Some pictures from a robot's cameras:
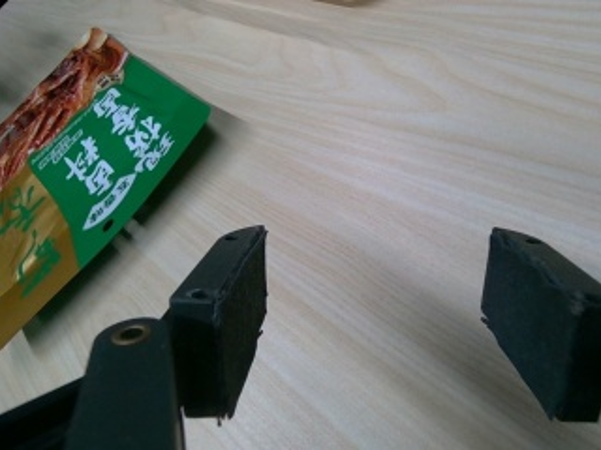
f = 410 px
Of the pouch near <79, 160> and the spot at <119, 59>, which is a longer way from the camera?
The spot at <119, 59>.
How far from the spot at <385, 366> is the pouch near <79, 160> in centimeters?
About 23 cm.
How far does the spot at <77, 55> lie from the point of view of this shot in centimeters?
About 35 cm.
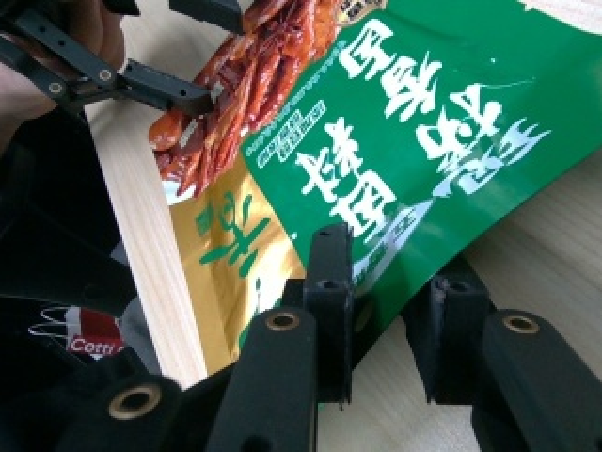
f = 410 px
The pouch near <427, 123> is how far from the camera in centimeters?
About 12 cm.
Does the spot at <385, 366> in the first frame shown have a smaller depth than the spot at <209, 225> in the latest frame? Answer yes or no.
Yes.
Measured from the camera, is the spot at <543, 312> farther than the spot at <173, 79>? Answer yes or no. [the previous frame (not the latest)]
No.
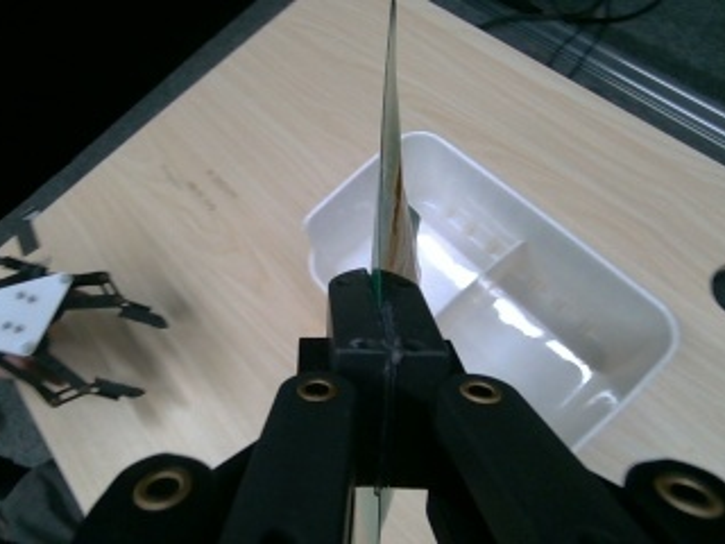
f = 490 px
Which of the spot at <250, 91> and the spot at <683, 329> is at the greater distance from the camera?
The spot at <250, 91>.
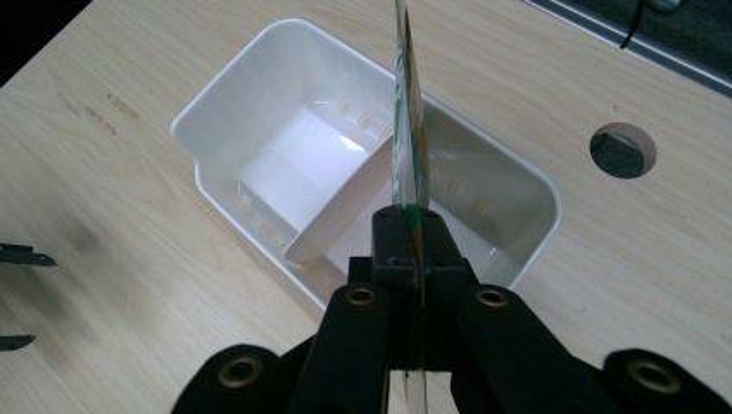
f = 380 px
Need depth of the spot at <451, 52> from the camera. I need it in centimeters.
About 34 cm.
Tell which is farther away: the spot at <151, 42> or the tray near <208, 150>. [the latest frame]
The spot at <151, 42>.
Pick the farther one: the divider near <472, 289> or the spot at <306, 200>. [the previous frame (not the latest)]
The spot at <306, 200>.
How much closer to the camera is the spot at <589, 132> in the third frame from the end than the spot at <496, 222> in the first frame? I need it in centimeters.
6 cm.
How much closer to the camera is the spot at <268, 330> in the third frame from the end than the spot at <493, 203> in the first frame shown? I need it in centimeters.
8 cm.
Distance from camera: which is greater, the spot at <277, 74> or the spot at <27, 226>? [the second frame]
The spot at <27, 226>.
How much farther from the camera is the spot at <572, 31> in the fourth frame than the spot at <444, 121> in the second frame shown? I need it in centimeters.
21 cm.
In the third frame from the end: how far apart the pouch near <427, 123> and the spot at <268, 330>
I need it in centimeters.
About 9 cm.
